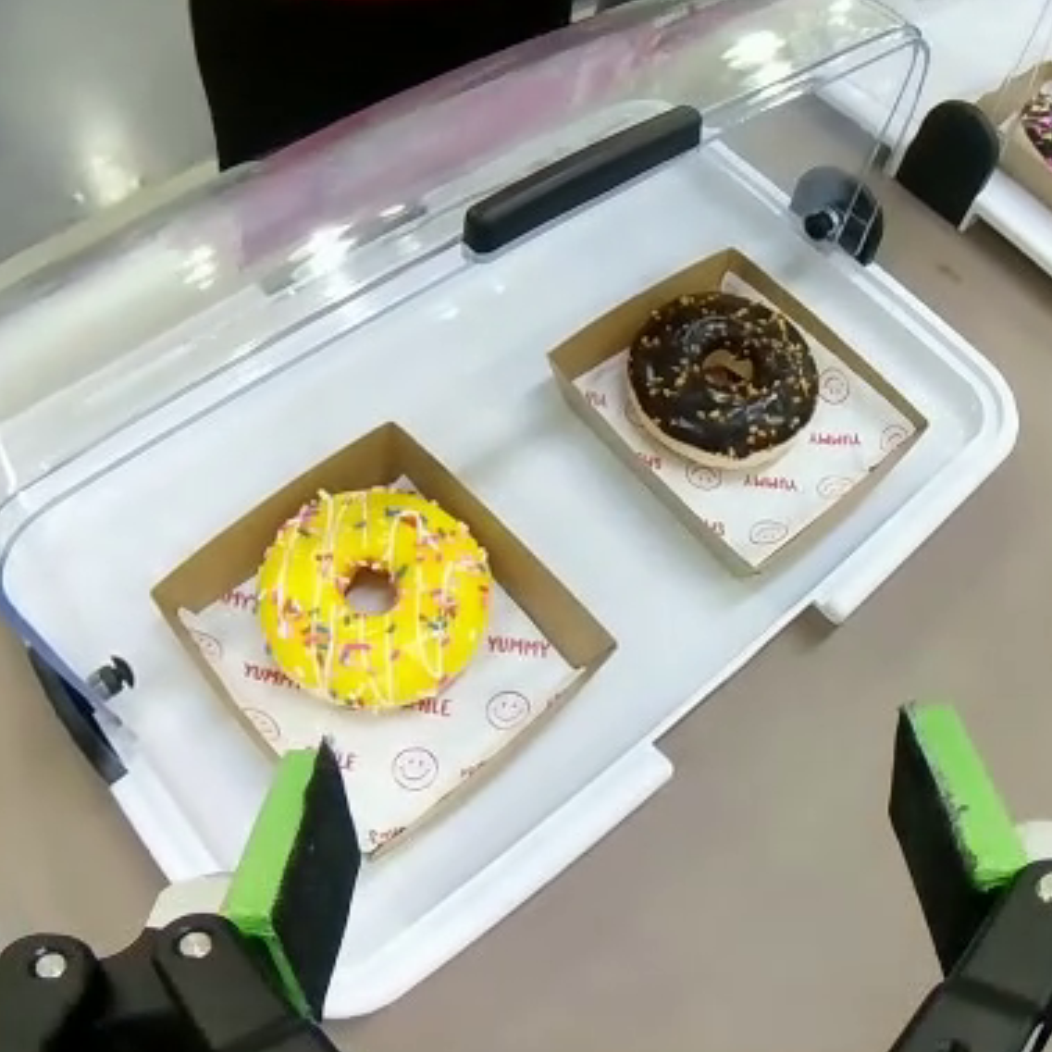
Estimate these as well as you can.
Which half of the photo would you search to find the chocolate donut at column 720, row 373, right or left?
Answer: Right.
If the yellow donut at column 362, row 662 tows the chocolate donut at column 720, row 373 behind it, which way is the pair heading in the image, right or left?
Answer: Left.
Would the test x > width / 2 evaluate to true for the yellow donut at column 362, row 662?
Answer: No.
